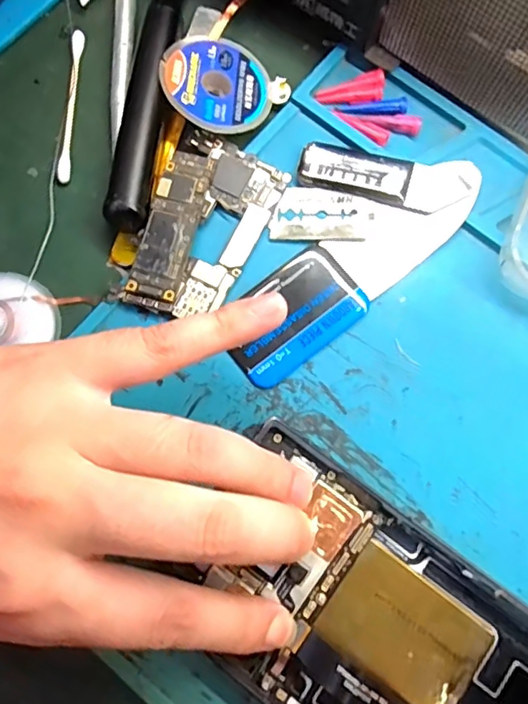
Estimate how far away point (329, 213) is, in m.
0.224
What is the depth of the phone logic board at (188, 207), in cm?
22.1
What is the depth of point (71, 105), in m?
0.237
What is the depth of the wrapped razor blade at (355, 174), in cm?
22.7
